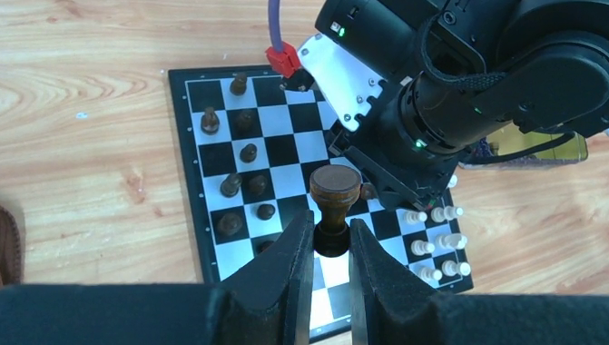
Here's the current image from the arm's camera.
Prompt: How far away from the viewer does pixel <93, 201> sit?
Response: Estimated at 35.5 centimetres.

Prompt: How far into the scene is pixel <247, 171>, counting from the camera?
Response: Depth: 38.4 centimetres.

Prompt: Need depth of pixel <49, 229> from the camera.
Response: Its depth is about 34.1 centimetres.

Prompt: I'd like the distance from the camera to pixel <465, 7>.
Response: Somewhere near 18.3 centimetres.

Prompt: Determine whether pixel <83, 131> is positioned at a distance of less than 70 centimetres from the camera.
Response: yes

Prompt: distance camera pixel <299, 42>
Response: Looks like 44.7 centimetres.

